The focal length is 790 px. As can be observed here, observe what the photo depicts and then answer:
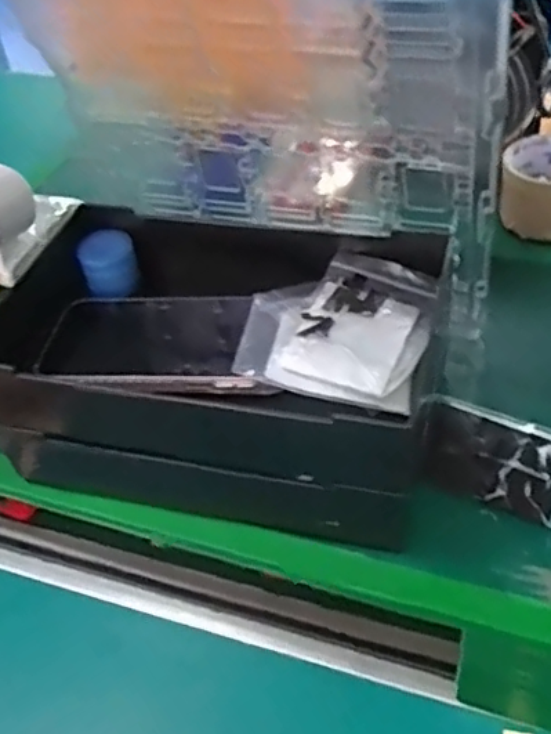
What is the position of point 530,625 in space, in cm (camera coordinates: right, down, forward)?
(13.3, 13.4, 40.8)

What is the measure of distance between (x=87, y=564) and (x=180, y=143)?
31.6 centimetres

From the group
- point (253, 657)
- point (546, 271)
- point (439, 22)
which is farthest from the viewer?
point (546, 271)

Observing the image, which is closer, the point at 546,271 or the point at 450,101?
the point at 450,101

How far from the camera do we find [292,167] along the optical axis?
47.1cm

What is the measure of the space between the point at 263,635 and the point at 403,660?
0.098m

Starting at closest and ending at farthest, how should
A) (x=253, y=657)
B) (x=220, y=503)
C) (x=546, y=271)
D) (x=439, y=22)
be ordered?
(x=439, y=22) < (x=220, y=503) < (x=253, y=657) < (x=546, y=271)

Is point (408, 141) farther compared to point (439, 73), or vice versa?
point (408, 141)

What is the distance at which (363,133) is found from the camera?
0.432 meters

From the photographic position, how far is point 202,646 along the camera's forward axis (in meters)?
0.545

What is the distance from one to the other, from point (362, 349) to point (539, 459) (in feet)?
0.431

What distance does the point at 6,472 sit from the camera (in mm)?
528

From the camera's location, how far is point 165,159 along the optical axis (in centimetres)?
50.0

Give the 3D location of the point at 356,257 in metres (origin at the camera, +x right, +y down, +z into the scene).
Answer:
(0.052, -0.070, 0.503)

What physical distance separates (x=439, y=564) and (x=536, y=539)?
0.189 feet

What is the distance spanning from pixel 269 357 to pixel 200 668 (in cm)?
24.0

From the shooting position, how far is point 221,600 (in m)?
0.560

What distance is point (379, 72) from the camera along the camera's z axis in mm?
392

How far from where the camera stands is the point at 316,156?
46.0cm

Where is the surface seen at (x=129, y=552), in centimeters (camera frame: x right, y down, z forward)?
(-10.9, 13.8, 59.0)

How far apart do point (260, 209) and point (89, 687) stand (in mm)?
340

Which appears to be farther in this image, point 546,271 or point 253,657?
point 546,271

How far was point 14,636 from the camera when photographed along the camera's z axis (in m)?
0.558
